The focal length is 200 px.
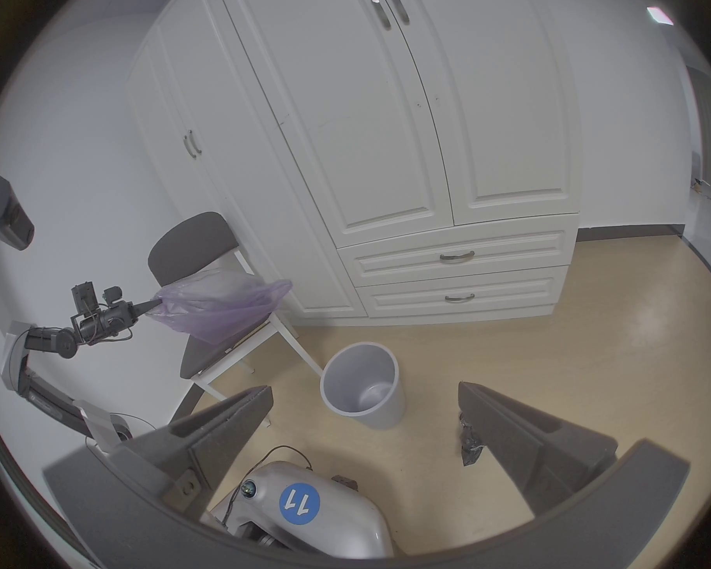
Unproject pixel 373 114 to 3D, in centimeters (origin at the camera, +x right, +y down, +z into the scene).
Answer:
(4.2, -42.1, 41.0)

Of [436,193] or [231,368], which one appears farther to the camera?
[231,368]

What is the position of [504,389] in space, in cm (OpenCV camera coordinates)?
(48.7, 34.5, 51.8)

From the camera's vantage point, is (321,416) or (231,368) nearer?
(321,416)

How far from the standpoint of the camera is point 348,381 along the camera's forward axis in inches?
25.52

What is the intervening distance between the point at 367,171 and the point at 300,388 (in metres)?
0.880

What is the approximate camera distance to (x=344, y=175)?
0.539 m

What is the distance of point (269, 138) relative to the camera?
0.508 m

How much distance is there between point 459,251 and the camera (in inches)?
22.99

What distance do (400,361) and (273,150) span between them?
877 millimetres

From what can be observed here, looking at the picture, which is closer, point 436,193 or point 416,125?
point 416,125

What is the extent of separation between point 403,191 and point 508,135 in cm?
31.3

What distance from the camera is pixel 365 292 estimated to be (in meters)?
0.823

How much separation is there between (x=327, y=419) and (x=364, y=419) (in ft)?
0.971

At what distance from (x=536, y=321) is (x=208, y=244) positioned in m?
1.372

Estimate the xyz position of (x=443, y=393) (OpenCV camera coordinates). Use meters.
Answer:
(0.298, 0.370, 0.603)

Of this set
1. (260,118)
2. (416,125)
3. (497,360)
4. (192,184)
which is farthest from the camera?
(192,184)

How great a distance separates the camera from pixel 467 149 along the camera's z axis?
0.401 meters

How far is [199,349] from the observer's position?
1.711 feet

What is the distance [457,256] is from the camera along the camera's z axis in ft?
1.897

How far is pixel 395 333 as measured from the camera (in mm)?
892

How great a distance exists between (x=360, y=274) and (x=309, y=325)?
0.533 meters

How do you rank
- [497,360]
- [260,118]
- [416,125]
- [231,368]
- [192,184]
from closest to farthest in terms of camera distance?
[416,125] → [260,118] → [497,360] → [192,184] → [231,368]
